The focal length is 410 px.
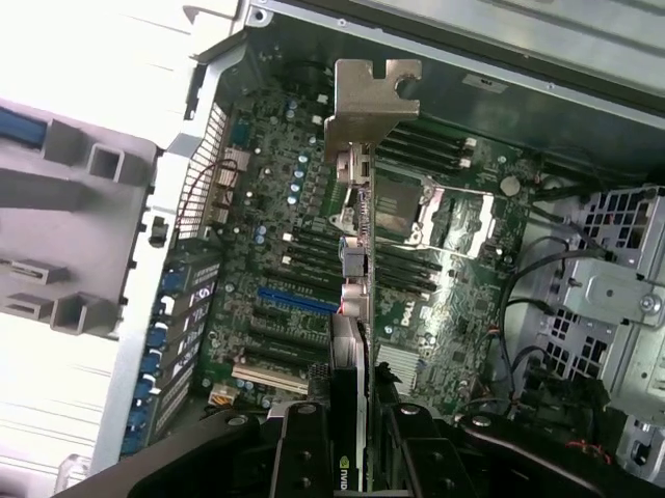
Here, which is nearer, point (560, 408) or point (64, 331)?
point (560, 408)

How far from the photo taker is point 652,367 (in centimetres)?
34.4

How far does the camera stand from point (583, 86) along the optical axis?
257 mm

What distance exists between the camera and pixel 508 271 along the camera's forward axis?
16.32 inches

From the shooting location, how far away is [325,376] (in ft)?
0.447

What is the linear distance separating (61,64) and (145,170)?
13.5 cm

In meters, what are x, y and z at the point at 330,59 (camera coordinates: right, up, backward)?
(-0.001, 0.152, -0.319)

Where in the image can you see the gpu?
(355, 269)

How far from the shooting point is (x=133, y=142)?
41.0 centimetres

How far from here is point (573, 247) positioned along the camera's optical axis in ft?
1.381

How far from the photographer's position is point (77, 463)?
0.295 m

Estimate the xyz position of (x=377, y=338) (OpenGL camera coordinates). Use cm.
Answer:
(4.7, -8.6, -41.5)

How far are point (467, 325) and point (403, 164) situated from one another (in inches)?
6.84

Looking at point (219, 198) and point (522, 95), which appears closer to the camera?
point (522, 95)

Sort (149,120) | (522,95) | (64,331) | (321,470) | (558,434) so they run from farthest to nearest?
(149,120) → (64,331) → (558,434) → (522,95) → (321,470)

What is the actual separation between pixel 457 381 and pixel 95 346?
1.252 ft

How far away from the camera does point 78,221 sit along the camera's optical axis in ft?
1.354

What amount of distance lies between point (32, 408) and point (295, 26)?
0.461 meters
